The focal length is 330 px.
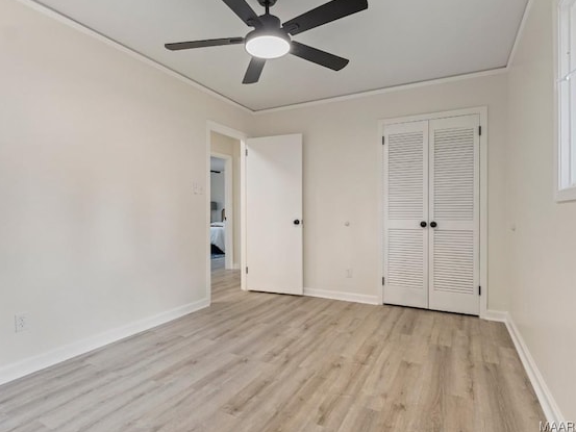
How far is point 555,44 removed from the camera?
1789 mm

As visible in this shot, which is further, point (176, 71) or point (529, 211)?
point (176, 71)

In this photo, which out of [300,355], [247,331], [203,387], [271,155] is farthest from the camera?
[271,155]

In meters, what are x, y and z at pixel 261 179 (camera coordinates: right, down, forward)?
(-0.37, -0.51, 4.62)

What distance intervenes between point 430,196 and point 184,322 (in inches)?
118

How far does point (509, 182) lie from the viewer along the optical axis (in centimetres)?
330

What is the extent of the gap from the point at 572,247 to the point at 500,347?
65.0 inches

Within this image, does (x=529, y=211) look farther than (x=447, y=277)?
No

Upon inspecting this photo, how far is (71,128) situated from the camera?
248 cm

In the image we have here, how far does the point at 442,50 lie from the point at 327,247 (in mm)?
2479

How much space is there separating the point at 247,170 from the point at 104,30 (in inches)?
94.8

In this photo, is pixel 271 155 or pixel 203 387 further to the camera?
pixel 271 155

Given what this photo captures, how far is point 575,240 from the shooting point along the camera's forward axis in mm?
1513

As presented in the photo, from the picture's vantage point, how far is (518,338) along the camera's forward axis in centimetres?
279

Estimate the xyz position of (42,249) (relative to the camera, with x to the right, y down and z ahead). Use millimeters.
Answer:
(-1773, 240, 2295)

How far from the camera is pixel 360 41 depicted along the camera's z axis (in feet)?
9.41

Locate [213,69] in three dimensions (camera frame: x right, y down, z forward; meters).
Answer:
(-0.78, -1.52, 3.38)

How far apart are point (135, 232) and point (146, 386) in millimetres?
1415

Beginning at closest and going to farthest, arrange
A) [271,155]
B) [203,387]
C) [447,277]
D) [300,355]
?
1. [203,387]
2. [300,355]
3. [447,277]
4. [271,155]

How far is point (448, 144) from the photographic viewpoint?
146 inches

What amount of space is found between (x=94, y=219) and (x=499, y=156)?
392 cm

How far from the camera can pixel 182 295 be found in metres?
3.56

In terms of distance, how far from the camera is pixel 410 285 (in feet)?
12.8
